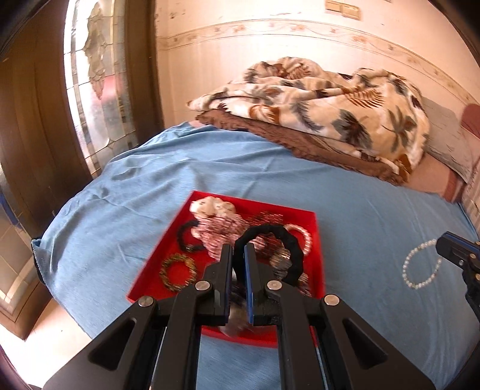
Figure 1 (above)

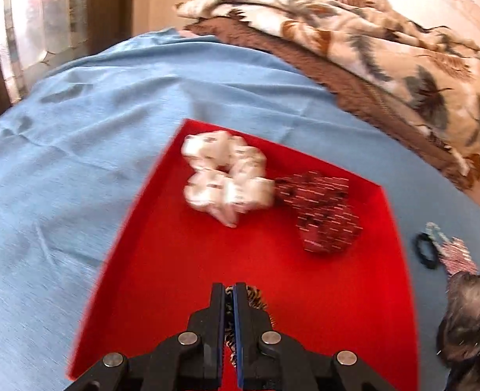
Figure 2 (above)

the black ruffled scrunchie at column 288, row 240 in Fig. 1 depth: 13.5 centimetres
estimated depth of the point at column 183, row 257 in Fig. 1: 25.2 centimetres
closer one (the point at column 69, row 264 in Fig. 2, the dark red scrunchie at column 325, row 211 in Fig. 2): the point at column 69, row 264 in Fig. 2
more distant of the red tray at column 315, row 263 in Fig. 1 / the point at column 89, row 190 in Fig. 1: the point at column 89, row 190 in Fig. 1
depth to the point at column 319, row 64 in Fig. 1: 61.6 centimetres
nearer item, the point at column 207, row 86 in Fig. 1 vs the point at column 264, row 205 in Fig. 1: the point at column 264, row 205 in Fig. 1
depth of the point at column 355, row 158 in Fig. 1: 50.0 centimetres
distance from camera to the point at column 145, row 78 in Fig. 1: 80.7 centimetres
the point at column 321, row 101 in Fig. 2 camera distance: 44.8 centimetres
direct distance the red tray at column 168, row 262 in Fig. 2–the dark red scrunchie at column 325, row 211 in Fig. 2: 13.4 centimetres
